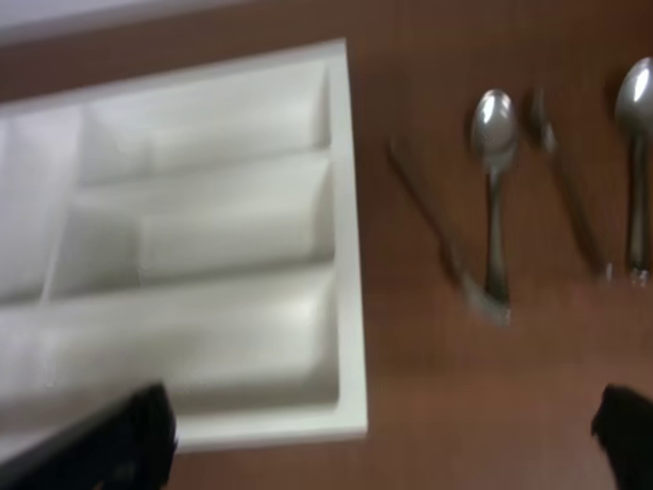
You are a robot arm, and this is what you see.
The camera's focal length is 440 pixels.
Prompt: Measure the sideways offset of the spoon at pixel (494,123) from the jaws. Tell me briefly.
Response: Roughly 9.6cm right.

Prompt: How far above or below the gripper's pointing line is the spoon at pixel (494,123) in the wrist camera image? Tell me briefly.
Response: Approximately 0.5cm up.

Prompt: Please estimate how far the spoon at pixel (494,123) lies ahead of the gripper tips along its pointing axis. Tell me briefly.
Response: About 33.1cm, forward only.

